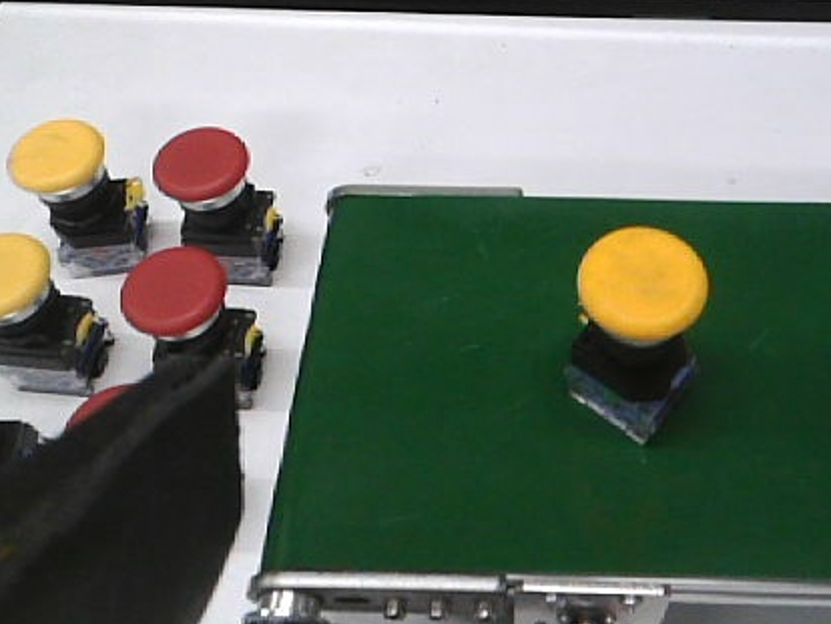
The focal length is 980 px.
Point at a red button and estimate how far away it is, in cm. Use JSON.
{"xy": [171, 293], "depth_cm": 35.9}
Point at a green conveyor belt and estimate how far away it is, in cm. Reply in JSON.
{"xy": [444, 452], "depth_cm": 32.8}
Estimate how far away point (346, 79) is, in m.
0.529
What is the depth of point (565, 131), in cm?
50.7
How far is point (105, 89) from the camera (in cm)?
52.5
